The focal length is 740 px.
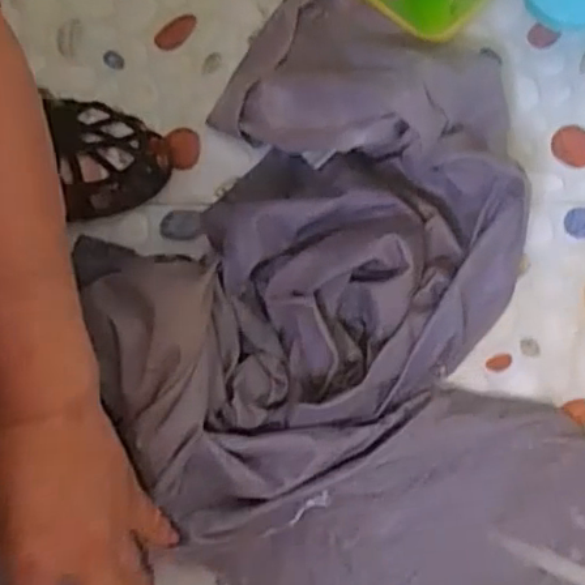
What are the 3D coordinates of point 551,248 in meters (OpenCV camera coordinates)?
(0.189, -0.031, 0.514)

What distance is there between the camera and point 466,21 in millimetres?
533

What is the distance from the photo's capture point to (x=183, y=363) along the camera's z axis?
1.511 feet

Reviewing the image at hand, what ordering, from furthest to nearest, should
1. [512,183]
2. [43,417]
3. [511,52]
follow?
[511,52]
[512,183]
[43,417]

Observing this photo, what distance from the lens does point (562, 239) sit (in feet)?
1.686

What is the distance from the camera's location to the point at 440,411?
495 mm

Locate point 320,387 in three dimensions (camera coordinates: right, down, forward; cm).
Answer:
(2.2, 6.1, 51.1)

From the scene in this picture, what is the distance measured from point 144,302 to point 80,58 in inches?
10.06

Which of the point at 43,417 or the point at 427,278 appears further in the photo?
the point at 427,278

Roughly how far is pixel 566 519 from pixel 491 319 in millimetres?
136

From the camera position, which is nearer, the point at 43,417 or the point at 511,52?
the point at 43,417

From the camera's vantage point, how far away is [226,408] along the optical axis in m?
0.500

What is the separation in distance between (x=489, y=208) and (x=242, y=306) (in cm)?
17.8

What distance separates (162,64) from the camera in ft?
1.952

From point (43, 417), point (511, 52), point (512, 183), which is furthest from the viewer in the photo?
point (511, 52)

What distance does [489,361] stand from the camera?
512 mm

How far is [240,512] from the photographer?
0.504m

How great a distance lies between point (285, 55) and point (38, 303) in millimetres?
273

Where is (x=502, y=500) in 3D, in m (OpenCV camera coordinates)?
(0.139, 0.135, 0.492)

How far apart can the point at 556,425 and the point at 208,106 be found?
0.349 m

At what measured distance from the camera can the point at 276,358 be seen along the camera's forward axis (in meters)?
0.517

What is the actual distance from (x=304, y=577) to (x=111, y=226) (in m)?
0.283
